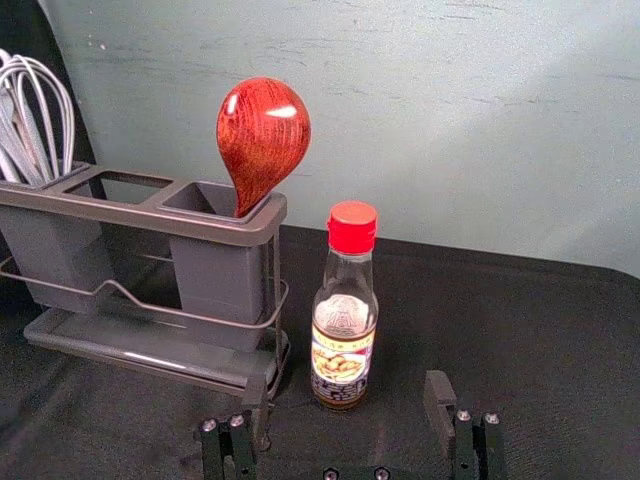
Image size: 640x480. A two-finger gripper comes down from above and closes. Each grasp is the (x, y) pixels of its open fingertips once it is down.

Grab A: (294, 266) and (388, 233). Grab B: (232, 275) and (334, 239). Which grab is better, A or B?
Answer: A

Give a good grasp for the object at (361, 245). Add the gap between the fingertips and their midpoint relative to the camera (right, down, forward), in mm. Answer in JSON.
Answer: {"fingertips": [[307, 255], [389, 264]], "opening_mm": 52, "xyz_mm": [18, 12, 249]}

